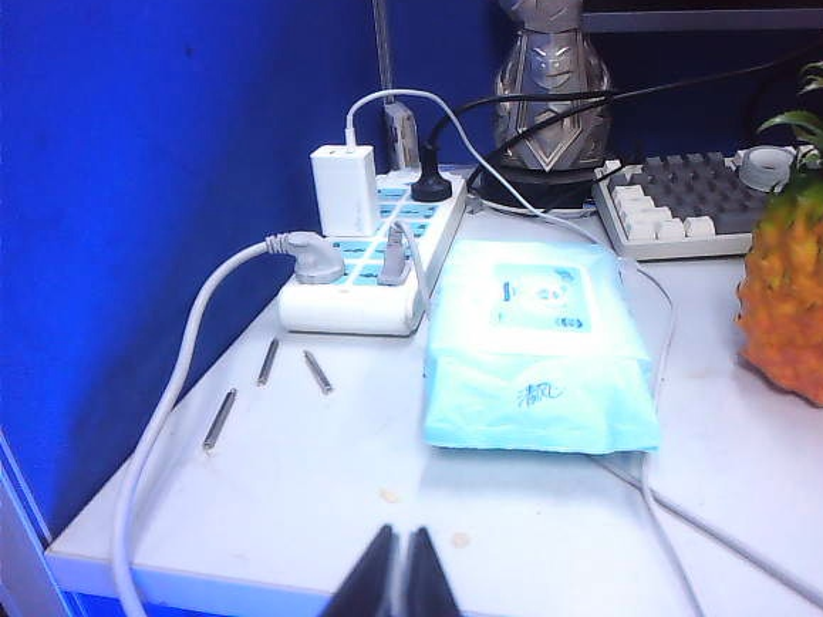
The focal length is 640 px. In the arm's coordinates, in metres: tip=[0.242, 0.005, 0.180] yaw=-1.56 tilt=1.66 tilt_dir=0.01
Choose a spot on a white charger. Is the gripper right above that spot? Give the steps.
White charger: pixel (344, 191)
Where the gripper would land: below the picture
Offset right in the picture ≈ -0.098 m
Offset up in the picture ≈ 0.427 m
Picture right, in the arm's axes = (cos(yaw), sin(yaw)) = (cos(-1.56), sin(-1.56)) = (0.011, -1.000)
Picture up, in the arm's axes = (-sin(yaw), cos(yaw)) = (1.000, 0.011)
Move = offset right × picture right + offset up × picture up = -0.098 × (0.011, -1.000) + 0.427 × (1.000, 0.011) = (0.426, 0.103) m
New position = tip + move = (0.242, 0.005) + (0.426, 0.103) = (0.668, 0.108) m
Distance to move = √(0.426² + 0.103²) = 0.438 m
Lined up (within 0.02 m)? 0.438 ≥ 0.02, so no
